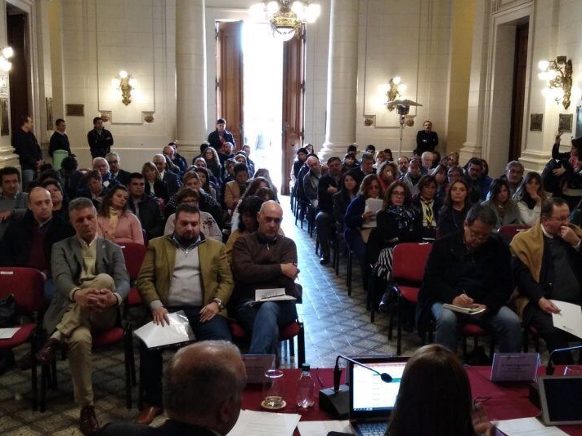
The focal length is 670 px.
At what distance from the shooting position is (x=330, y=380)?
10.7 ft

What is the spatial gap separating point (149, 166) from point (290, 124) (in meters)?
8.06

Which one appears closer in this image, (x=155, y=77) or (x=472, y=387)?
(x=472, y=387)

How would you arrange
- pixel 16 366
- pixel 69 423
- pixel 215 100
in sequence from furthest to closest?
1. pixel 215 100
2. pixel 16 366
3. pixel 69 423

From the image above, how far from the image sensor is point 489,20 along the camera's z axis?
1296 cm

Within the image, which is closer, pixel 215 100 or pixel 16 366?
pixel 16 366

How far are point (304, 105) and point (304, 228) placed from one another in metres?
5.01

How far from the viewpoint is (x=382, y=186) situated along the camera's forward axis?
7.89 meters

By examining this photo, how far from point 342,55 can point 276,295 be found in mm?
9990

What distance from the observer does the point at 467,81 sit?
15.5 m

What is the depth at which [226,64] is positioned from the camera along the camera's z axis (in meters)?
15.7

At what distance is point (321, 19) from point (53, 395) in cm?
1271

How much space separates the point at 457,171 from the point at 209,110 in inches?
346

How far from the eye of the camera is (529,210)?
22.8 feet

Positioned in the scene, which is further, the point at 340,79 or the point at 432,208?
the point at 340,79

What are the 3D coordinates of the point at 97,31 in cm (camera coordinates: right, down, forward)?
(-439, -424, 1524)

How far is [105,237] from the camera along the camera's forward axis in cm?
608

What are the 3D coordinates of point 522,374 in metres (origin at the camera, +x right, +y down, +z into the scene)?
(1.13, 0.76, 3.28)

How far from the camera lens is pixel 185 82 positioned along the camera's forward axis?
13715 millimetres

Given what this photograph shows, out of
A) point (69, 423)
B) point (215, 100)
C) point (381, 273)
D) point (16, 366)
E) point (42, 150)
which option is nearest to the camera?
point (69, 423)

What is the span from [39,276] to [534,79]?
8965 mm

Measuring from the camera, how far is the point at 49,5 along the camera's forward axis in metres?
15.0

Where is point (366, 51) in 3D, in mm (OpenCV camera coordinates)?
(1750, -3868, 15504)
